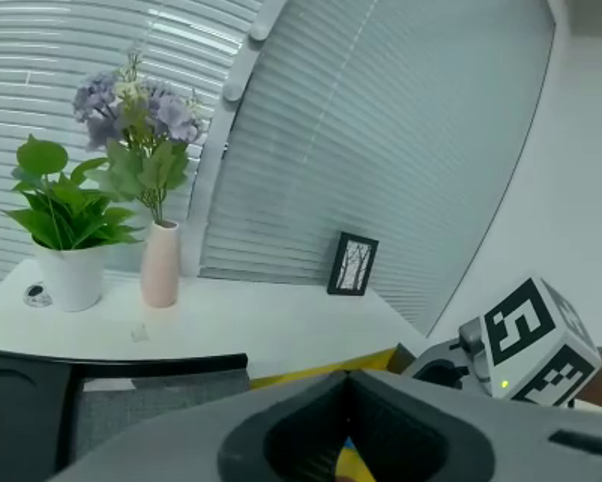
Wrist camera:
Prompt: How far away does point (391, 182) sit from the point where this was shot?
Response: 548 millimetres

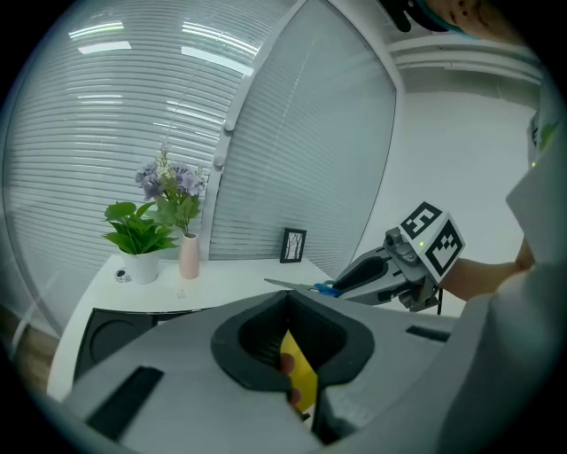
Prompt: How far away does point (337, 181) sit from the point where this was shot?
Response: 670 millimetres

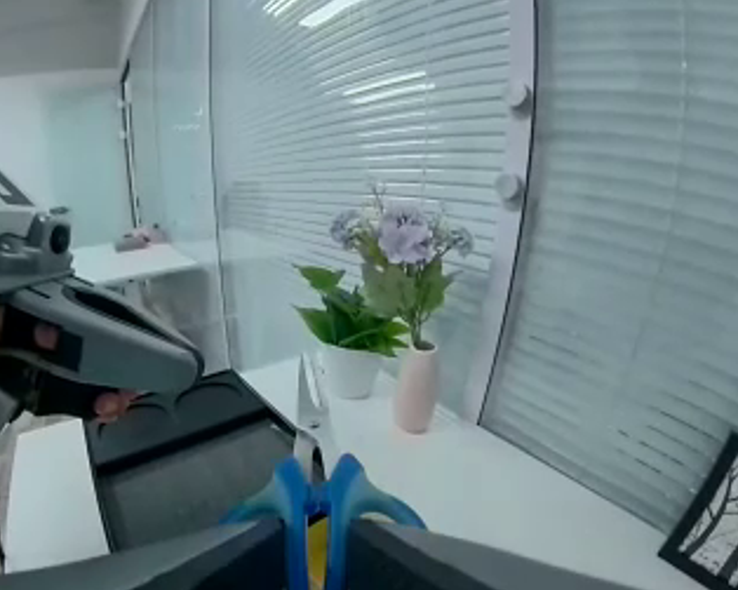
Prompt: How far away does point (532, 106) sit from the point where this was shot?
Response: 390 millimetres

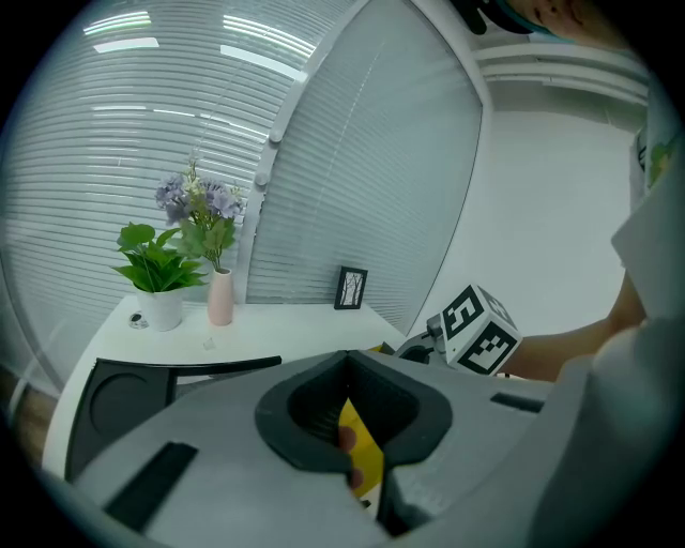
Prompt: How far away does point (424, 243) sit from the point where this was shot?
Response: 806 millimetres

